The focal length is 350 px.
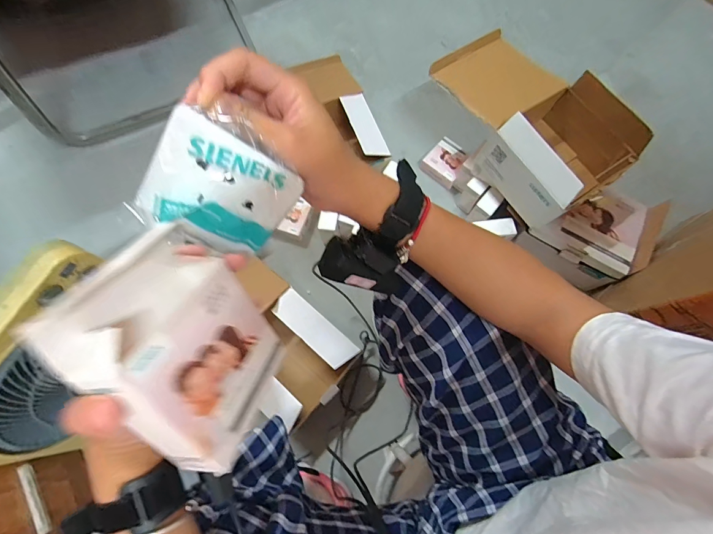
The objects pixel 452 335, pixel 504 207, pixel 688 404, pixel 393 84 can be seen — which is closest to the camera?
pixel 688 404

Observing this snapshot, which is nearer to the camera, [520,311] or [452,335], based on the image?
[520,311]

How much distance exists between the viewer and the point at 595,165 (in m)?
0.74

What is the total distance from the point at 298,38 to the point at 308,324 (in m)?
0.90

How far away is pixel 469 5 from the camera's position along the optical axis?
1109 millimetres

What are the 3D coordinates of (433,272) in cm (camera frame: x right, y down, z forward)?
(6.9, 0.5, 31.4)

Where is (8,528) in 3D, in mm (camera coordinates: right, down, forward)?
(-492, 369, 499)

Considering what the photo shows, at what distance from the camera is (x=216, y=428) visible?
0.687ft

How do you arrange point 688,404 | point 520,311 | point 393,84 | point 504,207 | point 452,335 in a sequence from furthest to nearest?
point 393,84 → point 504,207 → point 452,335 → point 520,311 → point 688,404

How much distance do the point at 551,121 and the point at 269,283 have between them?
0.71 metres

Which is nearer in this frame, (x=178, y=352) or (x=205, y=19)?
(x=178, y=352)

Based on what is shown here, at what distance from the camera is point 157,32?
1.12 m

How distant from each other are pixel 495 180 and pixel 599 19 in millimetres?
775

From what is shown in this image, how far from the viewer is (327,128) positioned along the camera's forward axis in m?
0.24

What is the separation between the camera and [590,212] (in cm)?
74.0

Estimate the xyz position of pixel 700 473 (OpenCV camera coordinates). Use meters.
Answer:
(0.176, 0.106, 0.178)

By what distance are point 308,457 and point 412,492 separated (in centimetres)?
23.3

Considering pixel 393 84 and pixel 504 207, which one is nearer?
pixel 504 207

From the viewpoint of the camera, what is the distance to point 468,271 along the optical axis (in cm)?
30.2

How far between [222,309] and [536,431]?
355mm

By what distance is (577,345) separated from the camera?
0.884 feet

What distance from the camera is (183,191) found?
232 millimetres

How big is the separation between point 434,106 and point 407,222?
779 mm
